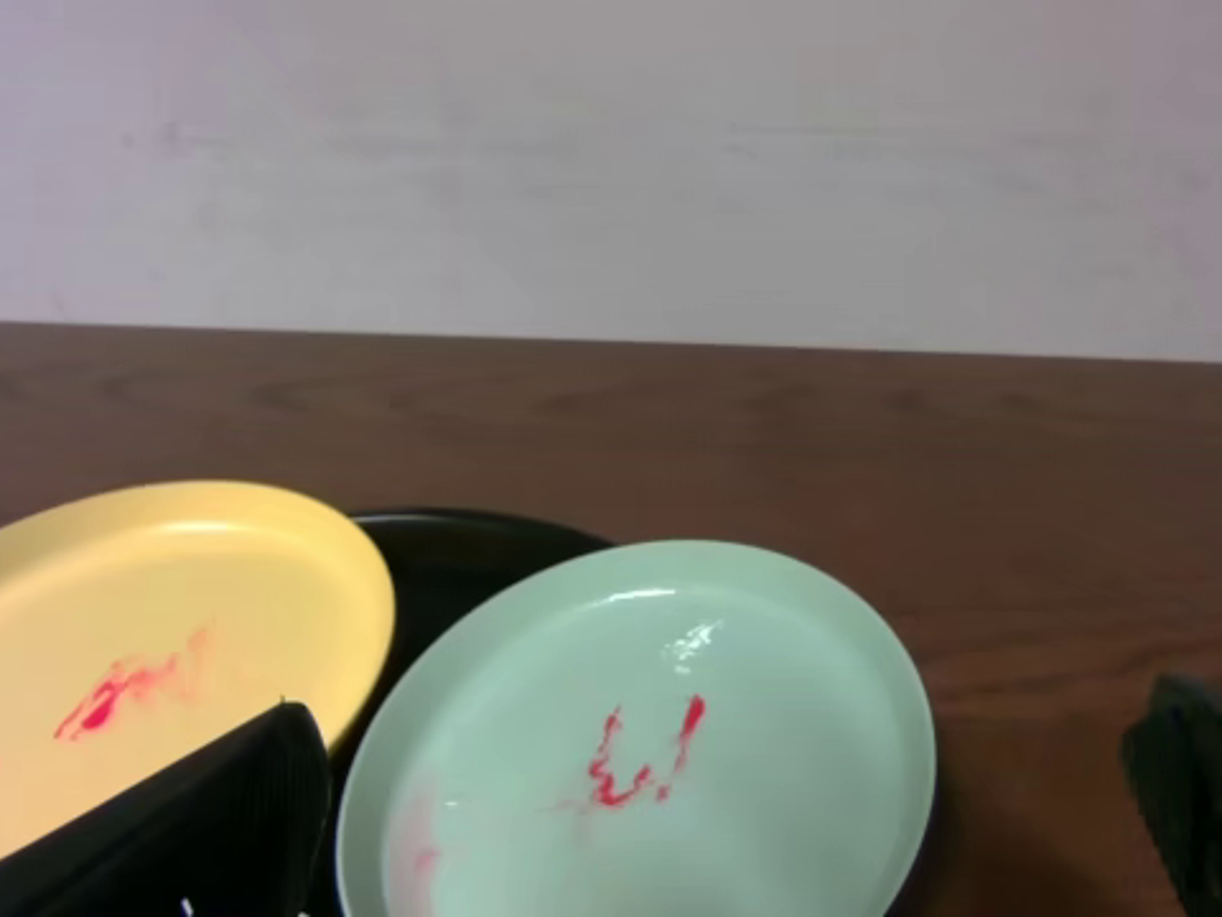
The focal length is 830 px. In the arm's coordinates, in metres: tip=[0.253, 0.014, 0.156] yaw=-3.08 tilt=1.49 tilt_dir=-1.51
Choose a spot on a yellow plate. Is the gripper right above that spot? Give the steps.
Yellow plate: at (131, 635)
Going straight down, the gripper lands: below the picture
Gap right in the picture ≈ -0.221 m
Gap up in the picture ≈ 0.173 m
Picture right, in the arm's axes = (cos(yaw), sin(yaw)) = (cos(-3.08), sin(-3.08)) = (-0.998, -0.062)
Picture up, in the arm's axes = (-sin(yaw), cos(yaw)) = (0.062, -0.998)
Move = gap right * picture right + gap up * picture up = -0.221 * (-0.998, -0.062) + 0.173 * (0.062, -0.998) = (0.231, -0.159) m
New position = tip + move = (0.253, 0.014) + (0.231, -0.159) = (0.484, -0.145) m
Distance to move = sqrt(0.231^2 + (-0.159)^2) = 0.280 m
Lined up (within 0.02 m)? 0.280 >= 0.02, so no
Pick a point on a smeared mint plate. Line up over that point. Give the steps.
Smeared mint plate: at (663, 739)
Going straight down, the gripper lands: below the picture
Gap right in the picture ≈ -0.014 m
Gap up in the picture ≈ 0.130 m
Picture right, in the arm's axes = (cos(yaw), sin(yaw)) = (cos(-3.08), sin(-3.08)) = (-0.998, -0.062)
Picture up, in the arm's axes = (-sin(yaw), cos(yaw)) = (0.062, -0.998)
Move = gap right * picture right + gap up * picture up = -0.014 * (-0.998, -0.062) + 0.130 * (0.062, -0.998) = (0.022, -0.129) m
New position = tip + move = (0.253, 0.014) + (0.022, -0.129) = (0.275, -0.115) m
Distance to move = sqrt(0.022^2 + (-0.129)^2) = 0.131 m
Lined up before the move (within 0.02 m)? 0.131 >= 0.02, so no
